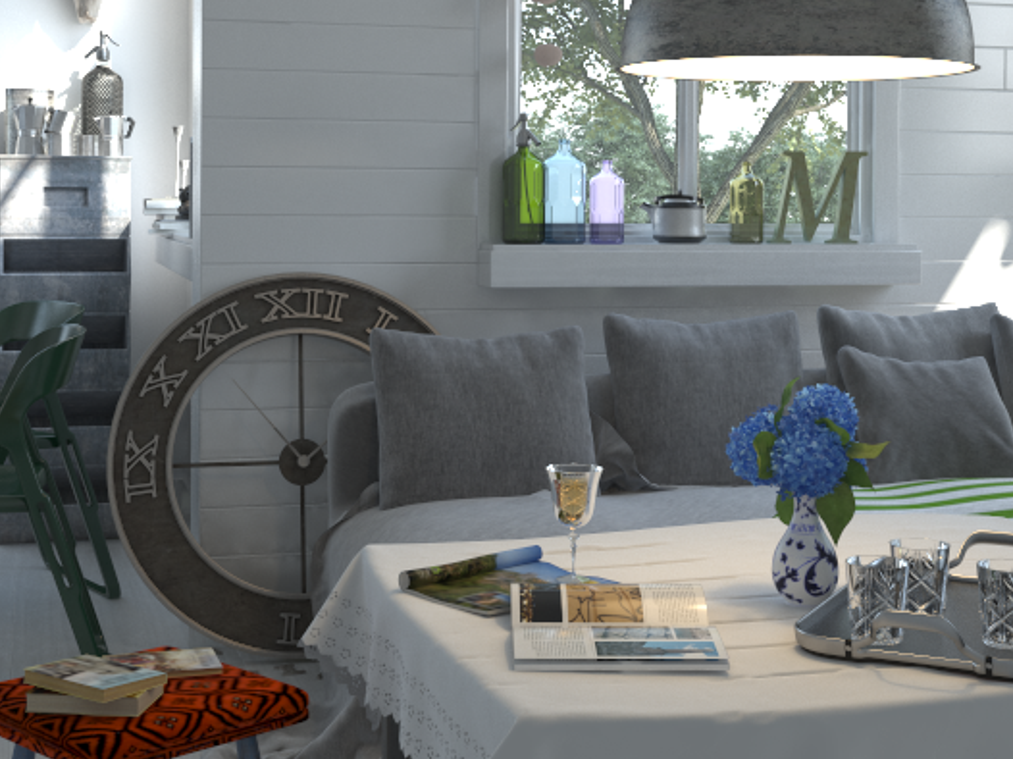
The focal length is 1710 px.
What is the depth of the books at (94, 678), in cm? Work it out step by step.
Opposite edges: (37, 664), (154, 690)
True span ≈ 19.2 cm
Span in pixels = sqrt((154 - 37)^2 + (690 - 664)^2) = 120 px
Distance = focal length * true span / span in pixels = 1710 * 19.2 / 120 = 273.6 cm
